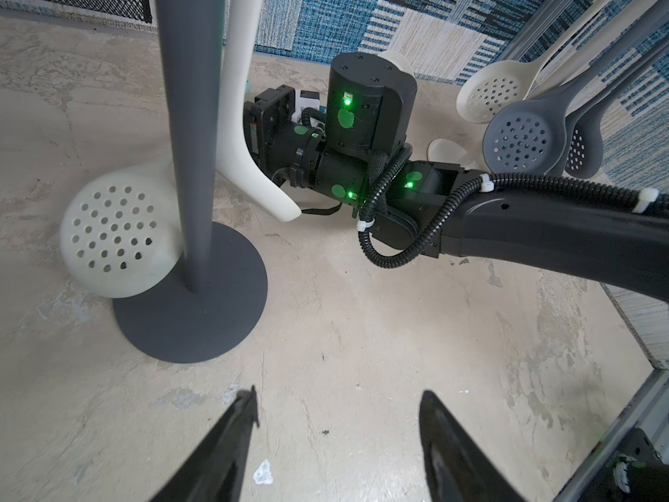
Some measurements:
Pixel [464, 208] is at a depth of 21.4cm.
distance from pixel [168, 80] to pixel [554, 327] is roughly 60.3cm
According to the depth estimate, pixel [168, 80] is 9.3cm from the camera.
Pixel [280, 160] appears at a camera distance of 26.8cm.
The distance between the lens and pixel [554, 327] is 47.7cm.
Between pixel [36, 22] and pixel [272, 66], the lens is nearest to pixel [36, 22].
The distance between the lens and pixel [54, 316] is 23.7cm.
